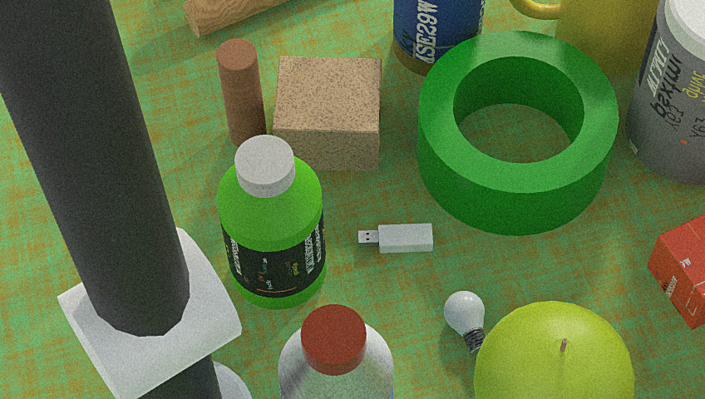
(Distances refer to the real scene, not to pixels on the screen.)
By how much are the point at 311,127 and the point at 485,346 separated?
0.172 metres

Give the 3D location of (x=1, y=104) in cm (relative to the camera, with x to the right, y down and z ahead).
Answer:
(-22.1, -6.0, 81.2)

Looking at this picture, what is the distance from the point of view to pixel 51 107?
40.4 cm

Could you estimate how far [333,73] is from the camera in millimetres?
767

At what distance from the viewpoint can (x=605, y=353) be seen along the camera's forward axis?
639 mm

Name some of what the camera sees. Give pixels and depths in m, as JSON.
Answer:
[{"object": "bottle", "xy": [273, 224], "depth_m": 0.662}]

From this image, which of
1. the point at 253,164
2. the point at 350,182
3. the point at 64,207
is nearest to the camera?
the point at 64,207

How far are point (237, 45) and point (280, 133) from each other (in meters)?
0.057

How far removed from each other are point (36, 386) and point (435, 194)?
253 mm

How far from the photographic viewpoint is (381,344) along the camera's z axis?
617 millimetres

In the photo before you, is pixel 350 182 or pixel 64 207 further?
pixel 350 182

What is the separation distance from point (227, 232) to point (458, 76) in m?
0.175

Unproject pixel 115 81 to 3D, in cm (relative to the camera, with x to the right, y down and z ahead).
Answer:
(-7.6, -3.8, 41.4)

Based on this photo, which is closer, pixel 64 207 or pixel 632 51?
pixel 64 207

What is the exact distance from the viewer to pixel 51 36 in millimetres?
378

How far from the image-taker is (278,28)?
84.0 centimetres

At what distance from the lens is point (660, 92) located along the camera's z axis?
2.356ft

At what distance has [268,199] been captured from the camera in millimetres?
656
